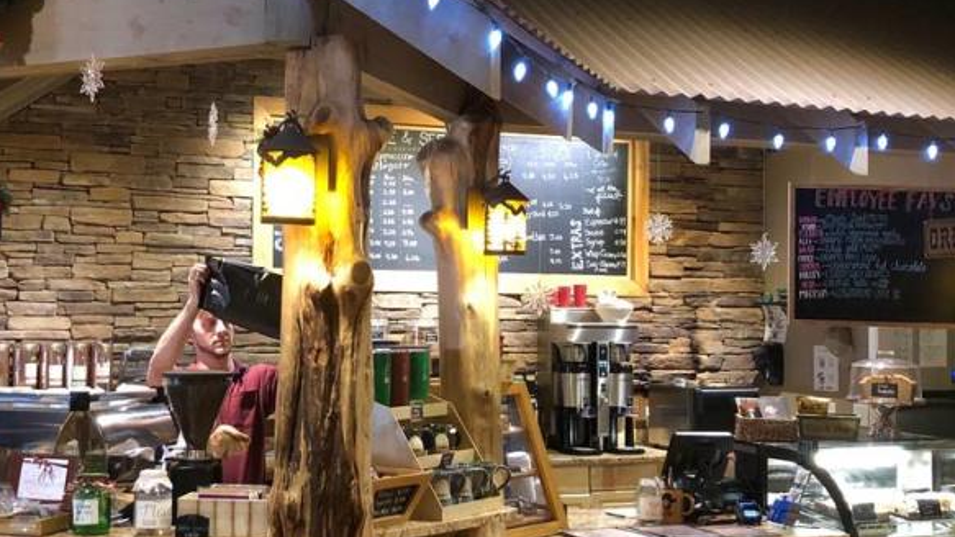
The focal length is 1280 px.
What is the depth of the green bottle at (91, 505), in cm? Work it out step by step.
Opposite edges: (91, 475), (91, 535)
Real size ~ 20.3 cm
Apparent size = 535 - 475 = 60 px
Distance = focal length * real size / apparent size = 1280 * 20.3 / 60 = 433.1 cm
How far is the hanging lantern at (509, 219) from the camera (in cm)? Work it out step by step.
Opposite edges: (504, 171), (504, 256)
Real size ~ 34.8 cm
Apparent size = 256 - 171 = 85 px
Distance = focal length * real size / apparent size = 1280 * 34.8 / 85 = 524.0 cm
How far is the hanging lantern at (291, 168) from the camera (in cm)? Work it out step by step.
Opposite edges: (289, 112), (286, 224)
Real size ~ 35.5 cm
Apparent size = sqrt((289 - 286)**2 + (224 - 112)**2) = 112 px
Distance = focal length * real size / apparent size = 1280 * 35.5 / 112 = 405.7 cm
